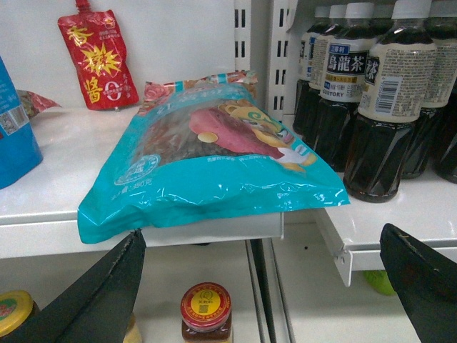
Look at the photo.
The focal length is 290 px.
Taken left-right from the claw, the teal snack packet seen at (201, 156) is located 0.037 m to the left.
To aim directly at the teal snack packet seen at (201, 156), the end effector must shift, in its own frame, down.
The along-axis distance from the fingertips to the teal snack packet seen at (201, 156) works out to 0.145 m.
